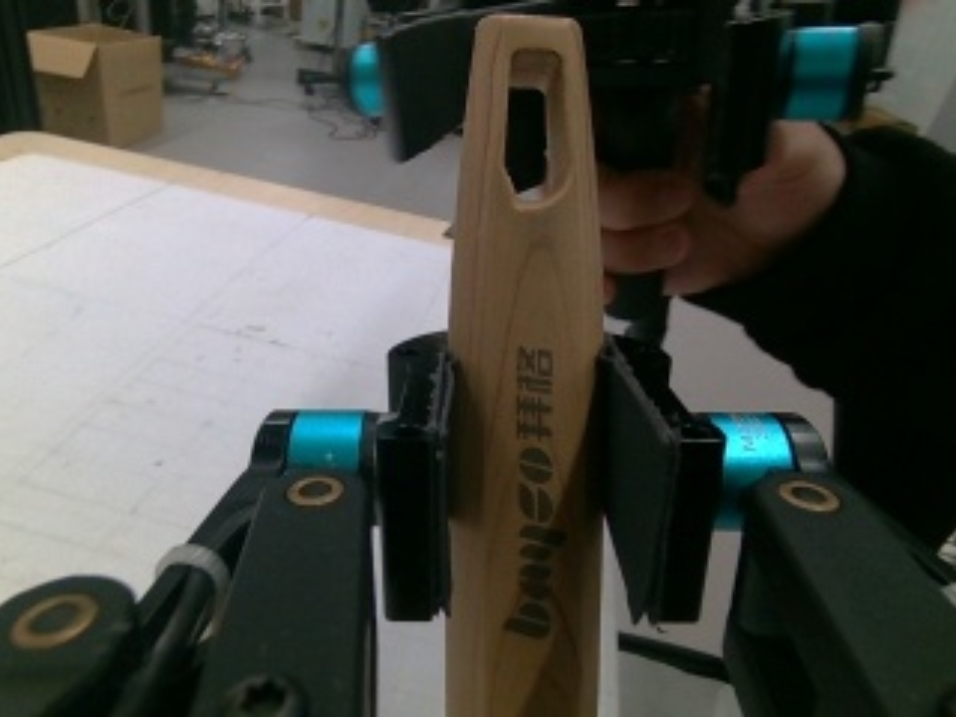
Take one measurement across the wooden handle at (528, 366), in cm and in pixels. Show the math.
Real size ~ 1.7 cm
Endpoints: (461, 365), (592, 367)
Size in pixels = sqrt((592 - 461)**2 + (367 - 365)**2) = 131 px
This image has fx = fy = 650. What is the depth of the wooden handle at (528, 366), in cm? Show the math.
Distance from the camera = focal length * real size / size in pixels = 650 * 1.7 / 131 = 8.4 cm
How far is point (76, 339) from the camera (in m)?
0.34
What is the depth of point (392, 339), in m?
0.40
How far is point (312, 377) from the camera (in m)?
0.35
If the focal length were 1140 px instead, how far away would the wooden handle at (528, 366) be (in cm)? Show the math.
Distance from the camera = focal length * real size / size in pixels = 1140 * 1.7 / 131 = 14.8 cm
